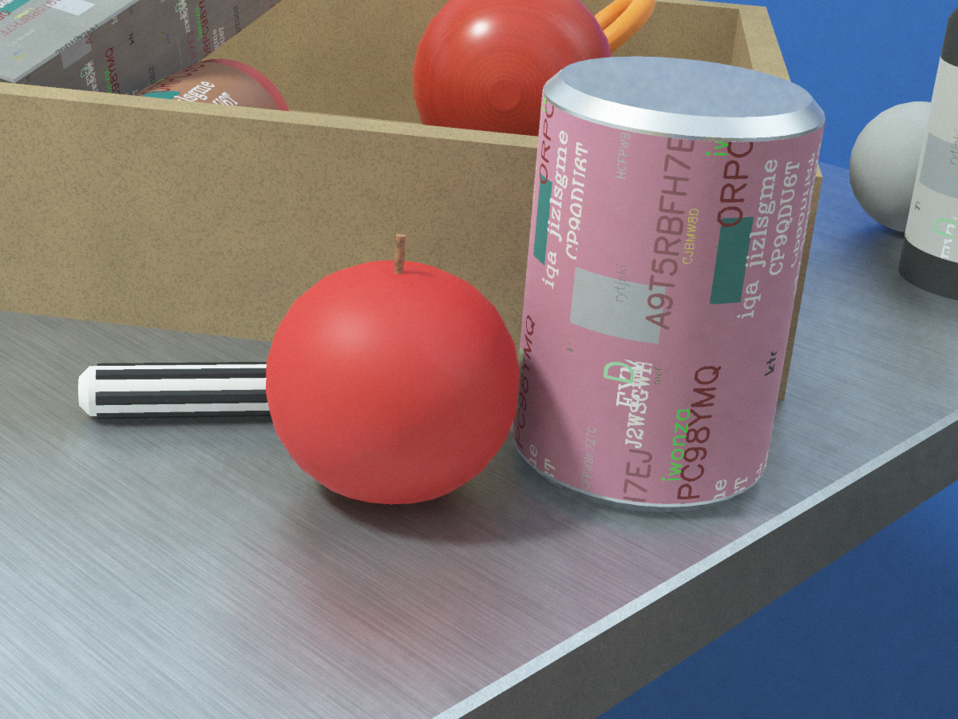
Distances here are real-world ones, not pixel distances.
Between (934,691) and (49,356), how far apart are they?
34.39 inches

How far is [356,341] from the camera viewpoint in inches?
13.89

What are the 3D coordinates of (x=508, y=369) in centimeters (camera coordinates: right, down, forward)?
(0.8, 0.3, 37.0)

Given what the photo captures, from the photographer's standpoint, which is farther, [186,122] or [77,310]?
[77,310]

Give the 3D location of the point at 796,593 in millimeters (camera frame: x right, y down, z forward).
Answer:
(265, 195, 1198)

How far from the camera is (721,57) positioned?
2.315ft

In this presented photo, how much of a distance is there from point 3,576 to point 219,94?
24.0 cm

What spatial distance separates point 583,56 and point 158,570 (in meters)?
0.248

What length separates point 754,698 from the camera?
1259mm

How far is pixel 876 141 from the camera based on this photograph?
61.3cm

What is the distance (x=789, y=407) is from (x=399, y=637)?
18.2 centimetres

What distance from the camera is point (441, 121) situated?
513 millimetres

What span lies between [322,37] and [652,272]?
0.411 m

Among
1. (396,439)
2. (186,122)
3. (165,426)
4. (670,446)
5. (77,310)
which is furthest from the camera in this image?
(77,310)

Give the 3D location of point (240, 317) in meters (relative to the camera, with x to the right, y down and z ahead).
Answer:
(-0.079, -0.014, 0.477)

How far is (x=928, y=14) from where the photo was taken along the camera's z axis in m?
0.992

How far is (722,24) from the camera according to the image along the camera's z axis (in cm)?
69.9

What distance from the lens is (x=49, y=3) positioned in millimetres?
512

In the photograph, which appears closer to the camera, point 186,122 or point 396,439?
point 396,439

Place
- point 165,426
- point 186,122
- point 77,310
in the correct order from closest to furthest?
point 165,426, point 186,122, point 77,310

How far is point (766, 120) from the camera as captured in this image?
1.152ft

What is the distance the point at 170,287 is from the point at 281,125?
0.069 metres
